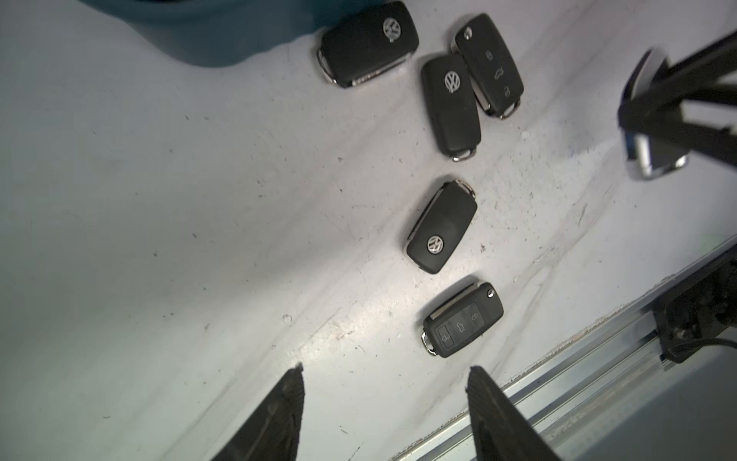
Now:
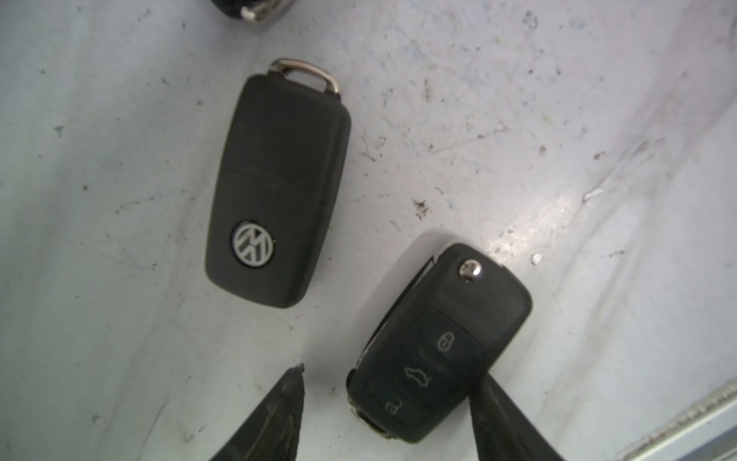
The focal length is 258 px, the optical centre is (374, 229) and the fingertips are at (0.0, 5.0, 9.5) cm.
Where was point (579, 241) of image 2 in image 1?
[529, 276]
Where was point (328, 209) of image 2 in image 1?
[460, 238]
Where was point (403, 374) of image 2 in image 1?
[455, 325]
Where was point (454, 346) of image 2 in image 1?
[477, 318]
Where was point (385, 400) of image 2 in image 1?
[442, 334]
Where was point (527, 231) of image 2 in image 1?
[514, 268]
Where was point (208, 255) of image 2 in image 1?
[412, 243]
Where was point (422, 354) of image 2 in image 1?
[465, 319]
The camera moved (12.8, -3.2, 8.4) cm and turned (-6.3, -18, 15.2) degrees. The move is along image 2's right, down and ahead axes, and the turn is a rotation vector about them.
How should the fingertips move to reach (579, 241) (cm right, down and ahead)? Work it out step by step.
Same point in image 1: (529, 276)
Lens distortion: small
Without the rotation = (529, 276) rotated by (6.3, 18, -15.2) degrees = (674, 189)
Parallax in x = 674 - 579 = 95 px
Pixels from centre = 674 - 374 = 300 px
Depth = (focal length * move right - pixels from centre * move ahead) / parallax = (258 * 12.8 - 300 * 8.4) / 95 = (3302.4 - 2520) / 95 = 782.4 / 95 = 8.2 cm
Right of the camera = (x - centre x) * depth / focal length = (579 - 374) * 8.2 / 258 = 6.5 cm
Down from the camera = (y - centre y) * depth / focal length = (241 - 229) * 8.2 / 258 = 0.4 cm
Offset = (right, down, depth) - fingertips = (6.5, 0.4, 8.2) - (0.0, 5.0, 9.5) = (6.5, -4.6, -1.3) cm
Between the fingers? no
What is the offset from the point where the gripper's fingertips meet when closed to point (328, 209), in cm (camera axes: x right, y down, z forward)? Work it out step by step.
Same point in image 1: (460, 238)
Lens distortion: small
Without the rotation = (460, 238) rotated by (6.3, 18, -15.2) degrees = (560, 169)
Parallax in x = 560 - 328 = 232 px
Pixels from centre = 560 - 374 = 186 px
Depth = (focal length * move right - pixels from centre * move ahead) / parallax = (258 * 12.8 - 186 * 8.4) / 232 = (3302.4 - 1562.4) / 232 = 1740 / 232 = 7.5 cm
Right of the camera = (x - centre x) * depth / focal length = (328 - 374) * 7.5 / 258 = -1.3 cm
Down from the camera = (y - centre y) * depth / focal length = (209 - 229) * 7.5 / 258 = -0.6 cm
Offset = (right, down, depth) - fingertips = (-1.3, -0.6, 7.5) - (0.0, 5.0, 9.5) = (-1.3, -5.6, -2.0) cm
Between the fingers? no
